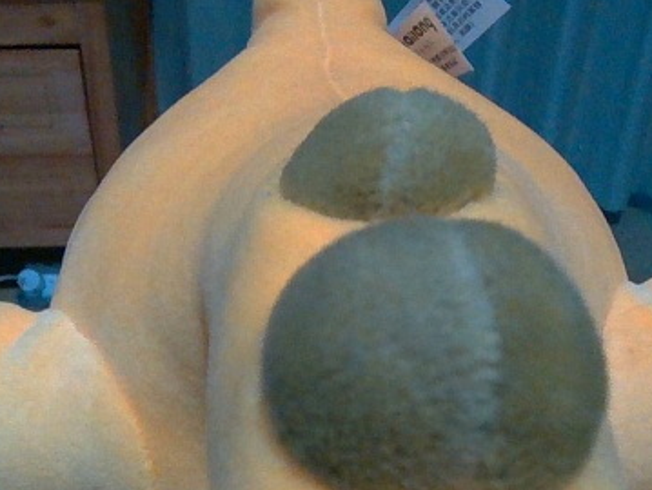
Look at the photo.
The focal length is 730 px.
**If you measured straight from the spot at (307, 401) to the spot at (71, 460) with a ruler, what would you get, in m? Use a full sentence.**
The segment joining the spot at (307, 401) and the spot at (71, 460) has a length of 0.078 m.

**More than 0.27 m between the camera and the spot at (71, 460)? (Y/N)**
N

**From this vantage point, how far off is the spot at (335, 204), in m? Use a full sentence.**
From the lens, the spot at (335, 204) is about 0.068 m away.

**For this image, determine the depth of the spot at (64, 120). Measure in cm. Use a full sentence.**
The camera sees the spot at (64, 120) at a depth of 104.7 cm.

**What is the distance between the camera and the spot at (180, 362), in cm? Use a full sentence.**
The distance between the lens and the spot at (180, 362) is 11.1 cm.

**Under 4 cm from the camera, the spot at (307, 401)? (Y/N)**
N

